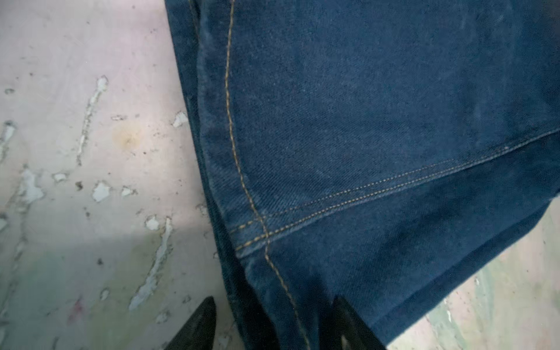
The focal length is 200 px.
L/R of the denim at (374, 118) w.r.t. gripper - Right.
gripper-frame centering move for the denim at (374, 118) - 2.4in to the right, 2.7in up.
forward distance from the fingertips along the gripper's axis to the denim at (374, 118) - 2.3in.
